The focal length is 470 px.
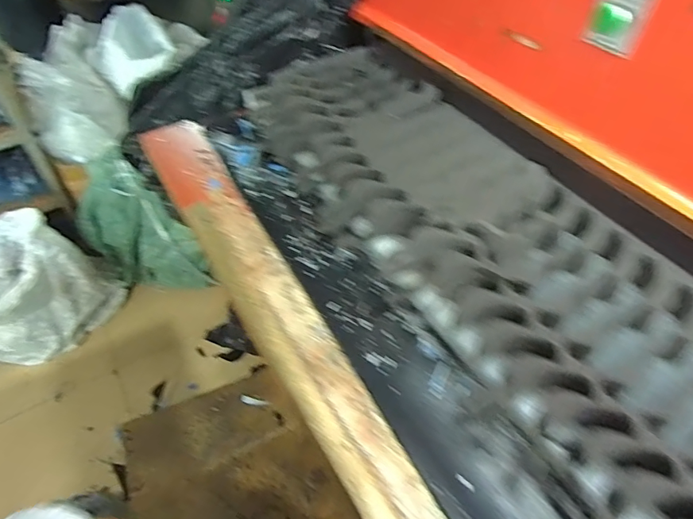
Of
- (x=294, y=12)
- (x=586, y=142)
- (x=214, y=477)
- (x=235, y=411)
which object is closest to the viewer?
(x=586, y=142)

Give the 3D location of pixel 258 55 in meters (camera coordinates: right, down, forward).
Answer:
(-0.199, -0.461, 1.058)

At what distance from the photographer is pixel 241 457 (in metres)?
1.363

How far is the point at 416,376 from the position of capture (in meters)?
0.637

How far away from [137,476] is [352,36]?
1.339m

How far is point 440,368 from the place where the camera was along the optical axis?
25.49 inches

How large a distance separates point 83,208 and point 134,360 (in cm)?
57.3

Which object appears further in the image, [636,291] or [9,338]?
[9,338]

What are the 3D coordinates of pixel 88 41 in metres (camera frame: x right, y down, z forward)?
(-1.044, -0.882, 1.870)

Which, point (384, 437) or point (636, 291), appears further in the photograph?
point (636, 291)

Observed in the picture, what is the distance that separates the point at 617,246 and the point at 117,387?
160.3 cm

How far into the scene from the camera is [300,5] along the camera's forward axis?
1.005 m

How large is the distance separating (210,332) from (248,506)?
2.002 ft

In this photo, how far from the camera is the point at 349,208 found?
764mm

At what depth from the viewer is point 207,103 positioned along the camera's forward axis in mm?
1095

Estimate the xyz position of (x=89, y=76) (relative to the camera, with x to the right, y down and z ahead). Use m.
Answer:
(-0.948, -0.675, 1.704)

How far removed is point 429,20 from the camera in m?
0.899

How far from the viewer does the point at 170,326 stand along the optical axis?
5.804ft

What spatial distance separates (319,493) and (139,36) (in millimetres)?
1659

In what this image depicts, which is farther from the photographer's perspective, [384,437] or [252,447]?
[252,447]

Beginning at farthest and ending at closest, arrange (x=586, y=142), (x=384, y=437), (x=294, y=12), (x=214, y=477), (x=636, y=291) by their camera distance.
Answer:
(x=214, y=477) > (x=294, y=12) > (x=586, y=142) > (x=636, y=291) > (x=384, y=437)

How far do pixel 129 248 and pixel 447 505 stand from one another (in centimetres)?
153.3

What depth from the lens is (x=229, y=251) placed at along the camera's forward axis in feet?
2.414
